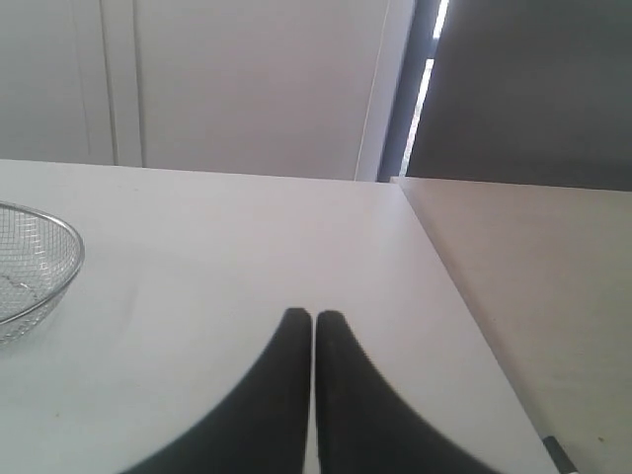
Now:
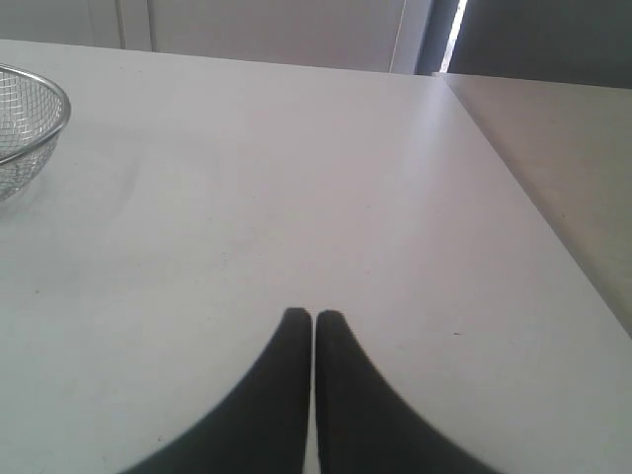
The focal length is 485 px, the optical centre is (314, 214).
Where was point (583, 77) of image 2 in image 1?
[523, 171]
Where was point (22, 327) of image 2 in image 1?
[51, 450]
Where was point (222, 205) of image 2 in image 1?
[211, 324]
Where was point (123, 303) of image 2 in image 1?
[132, 424]
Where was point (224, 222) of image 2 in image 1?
[213, 341]
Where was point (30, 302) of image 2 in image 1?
[55, 427]
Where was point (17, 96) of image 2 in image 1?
[37, 235]
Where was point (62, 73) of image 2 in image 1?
[67, 195]
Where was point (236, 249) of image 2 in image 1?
[223, 366]
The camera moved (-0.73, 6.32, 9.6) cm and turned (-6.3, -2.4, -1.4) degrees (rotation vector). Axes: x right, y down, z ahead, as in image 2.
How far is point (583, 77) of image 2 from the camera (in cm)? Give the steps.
In image 1: (523, 171)
Lens distortion: small
With the camera's turn undone = (523, 171) rotated by (6.3, 2.4, 1.4) degrees = (553, 121)
Parallax in y = 121 - 77 = 44 px
Pixels from centre = 121 - 214 = -93 px
Depth = (focal length * move down - pixels from centre * move ahead) / parallax = (485 * 6.32 - (-93) * 9.6) / 44 = (3065.2 - (-892.8)) / 44 = 3958 / 44 = 90.0 cm
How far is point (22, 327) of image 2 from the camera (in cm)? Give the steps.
In image 1: (51, 450)
Lens distortion: small
With the camera's turn undone = (51, 450) rotated by (6.3, 2.4, 1.4) degrees = (83, 377)
Parallax in x = 83 - 22 = 61 px
Pixels from centre = 83 - 314 = -231 px
Depth = (focal length * move right - pixels from centre * move ahead) / parallax = (485 * (-0.73) - (-231) * 9.6) / 61 = (-354.05 - (-2217.6)) / 61 = 1863.55 / 61 = 30.6 cm
